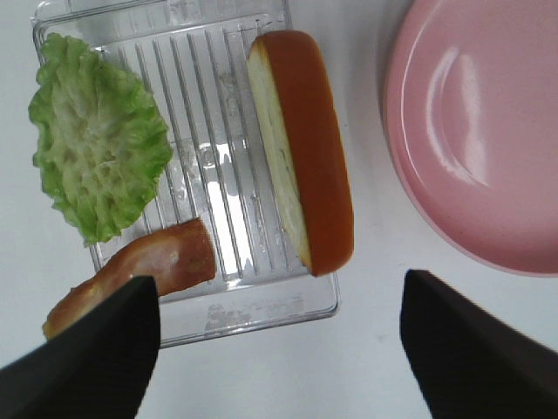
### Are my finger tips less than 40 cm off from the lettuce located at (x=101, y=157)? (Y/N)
Y

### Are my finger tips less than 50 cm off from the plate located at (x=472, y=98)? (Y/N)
Y

